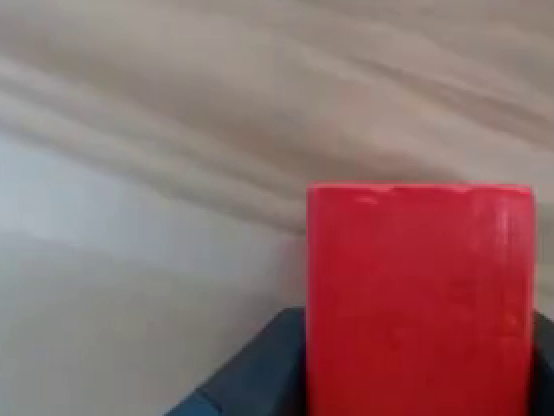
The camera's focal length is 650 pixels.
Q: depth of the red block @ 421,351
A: 3.2 inches.
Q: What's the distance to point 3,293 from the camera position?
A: 4.8 inches.
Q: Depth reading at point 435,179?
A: 4.7 inches.
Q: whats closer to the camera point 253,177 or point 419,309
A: Point 419,309.
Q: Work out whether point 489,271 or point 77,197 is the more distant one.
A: Point 77,197.
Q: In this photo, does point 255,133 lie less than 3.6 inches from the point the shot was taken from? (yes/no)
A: No.
